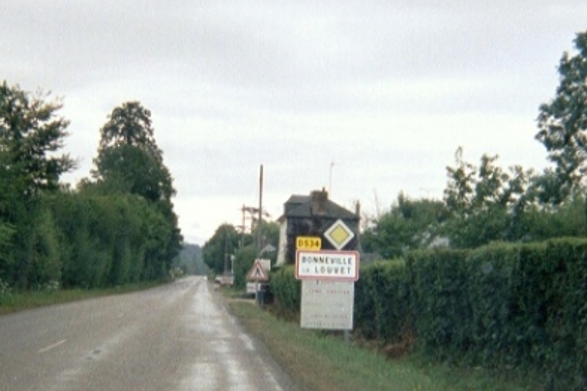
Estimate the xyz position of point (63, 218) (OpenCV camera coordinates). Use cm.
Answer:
(-1474, 149, 6766)

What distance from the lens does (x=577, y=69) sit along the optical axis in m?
32.5

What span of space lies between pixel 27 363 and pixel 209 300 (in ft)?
146

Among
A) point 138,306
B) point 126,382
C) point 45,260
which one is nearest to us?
point 126,382

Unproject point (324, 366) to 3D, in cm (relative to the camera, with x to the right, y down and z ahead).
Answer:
(55, 302, 1858)

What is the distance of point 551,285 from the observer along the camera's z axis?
47.5 ft

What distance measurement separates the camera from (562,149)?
3398 cm

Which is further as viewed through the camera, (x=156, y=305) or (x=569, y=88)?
(x=156, y=305)

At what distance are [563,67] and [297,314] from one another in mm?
12296

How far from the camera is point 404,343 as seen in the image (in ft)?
77.1

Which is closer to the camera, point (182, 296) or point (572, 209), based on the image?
point (572, 209)

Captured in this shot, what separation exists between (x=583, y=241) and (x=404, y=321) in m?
10.8

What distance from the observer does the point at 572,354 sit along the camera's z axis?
13622 millimetres

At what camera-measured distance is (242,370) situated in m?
18.6

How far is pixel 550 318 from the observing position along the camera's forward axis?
14.6 meters

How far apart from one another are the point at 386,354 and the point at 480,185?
10.4 meters

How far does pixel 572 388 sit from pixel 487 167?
19.9m

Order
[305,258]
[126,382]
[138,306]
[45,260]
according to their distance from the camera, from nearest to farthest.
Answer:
[126,382] < [305,258] < [138,306] < [45,260]

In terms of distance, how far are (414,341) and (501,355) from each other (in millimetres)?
6312

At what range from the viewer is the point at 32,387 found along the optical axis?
14.6 m

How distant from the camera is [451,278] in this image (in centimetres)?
1929

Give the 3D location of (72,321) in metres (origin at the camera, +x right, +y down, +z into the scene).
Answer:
(-6.94, 3.96, 33.04)

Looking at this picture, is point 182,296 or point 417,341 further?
point 182,296
